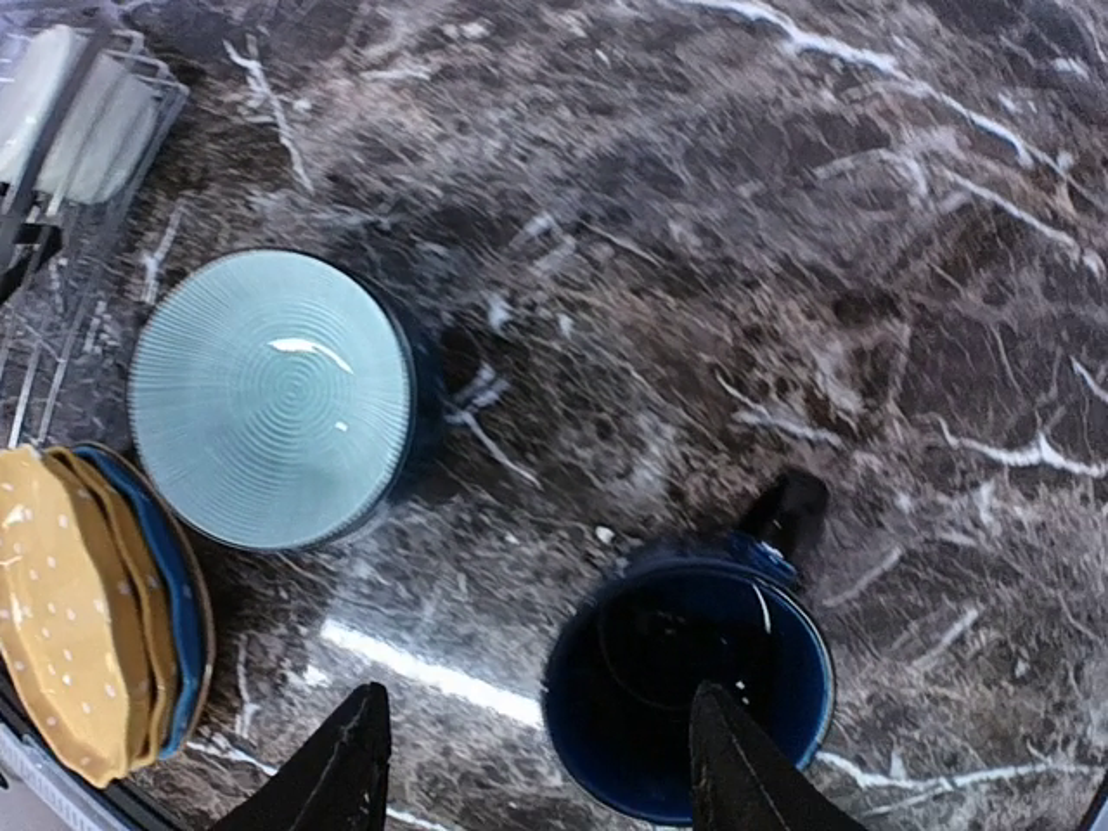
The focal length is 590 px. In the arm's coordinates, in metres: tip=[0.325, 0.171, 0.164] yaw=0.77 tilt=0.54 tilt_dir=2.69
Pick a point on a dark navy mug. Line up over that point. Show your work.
Dark navy mug: at (698, 613)
Where the gripper would land: (614, 560)
Offset right in the picture ≈ 0.035 m
Offset up in the picture ≈ -0.021 m
Picture right, in the arm's axes = (cos(yaw), sin(yaw)) = (cos(0.77), sin(0.77)) = (0.718, 0.696)
Picture up, in the arm's axes = (-sin(yaw), cos(yaw)) = (-0.696, 0.718)
Move = offset right × picture right + offset up × picture up = 0.035 × (0.718, 0.696) + (-0.021) × (-0.696, 0.718) = (0.040, 0.009) m
New position = tip + move = (0.325, 0.171) + (0.040, 0.009) = (0.365, 0.180) m
Distance to move = √(0.040² + 0.009²) = 0.041 m
Lined up before the move (within 0.02 m)? 0.041 ≥ 0.02, so no
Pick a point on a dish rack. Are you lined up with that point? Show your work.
Dish rack: at (56, 350)
Where the gripper would land: (614, 560)
Offset right in the picture ≈ -0.398 m
Offset up in the picture ≈ 0.116 m
Picture right, in the arm's axes = (cos(yaw), sin(yaw)) = (cos(0.77), sin(0.77)) = (0.718, 0.696)
Picture up, in the arm's axes = (-sin(yaw), cos(yaw)) = (-0.696, 0.718)
Move = offset right × picture right + offset up × picture up = -0.398 × (0.718, 0.696) + 0.116 × (-0.696, 0.718) = (-0.367, -0.194) m
New position = tip + move = (0.325, 0.171) + (-0.367, -0.194) = (-0.042, -0.023) m
Distance to move = √((-0.367)² + (-0.194)²) = 0.415 m
Lined up (within 0.02 m)? 0.415 ≥ 0.02, so no
